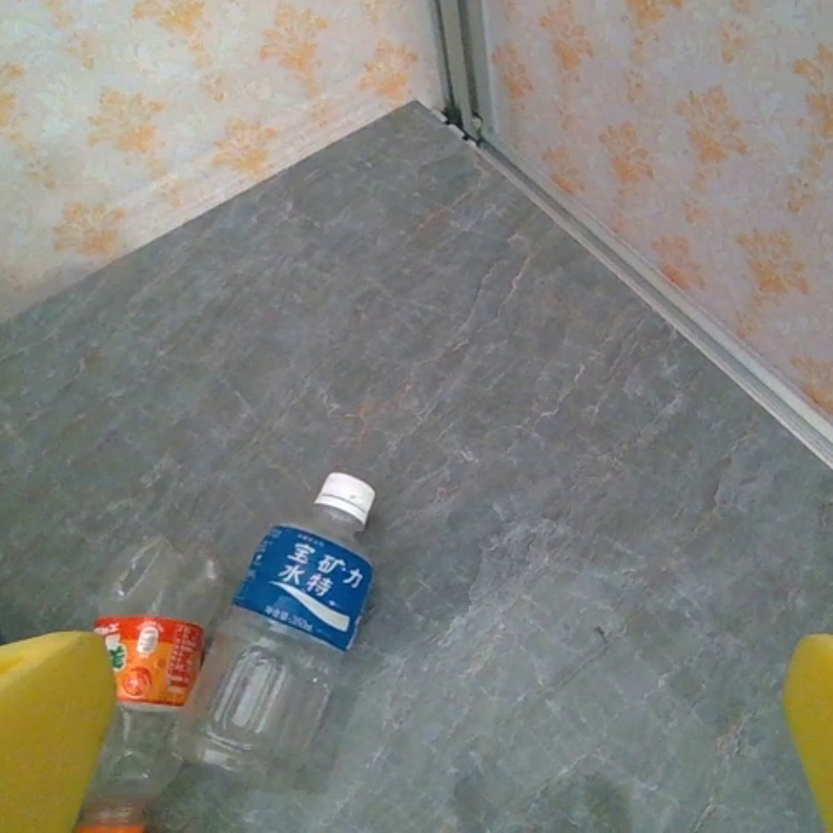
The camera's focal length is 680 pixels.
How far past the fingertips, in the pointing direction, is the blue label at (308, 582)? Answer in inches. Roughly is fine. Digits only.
8
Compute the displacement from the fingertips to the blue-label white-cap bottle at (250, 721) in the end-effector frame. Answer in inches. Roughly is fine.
left 4 / down 8 / forward 6
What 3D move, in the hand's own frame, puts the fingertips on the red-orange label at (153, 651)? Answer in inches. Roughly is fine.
left 6 / down 7 / forward 7
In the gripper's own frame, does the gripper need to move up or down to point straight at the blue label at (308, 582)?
down
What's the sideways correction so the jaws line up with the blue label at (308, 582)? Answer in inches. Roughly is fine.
left 3
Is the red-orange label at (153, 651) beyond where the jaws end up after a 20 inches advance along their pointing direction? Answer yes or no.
No.
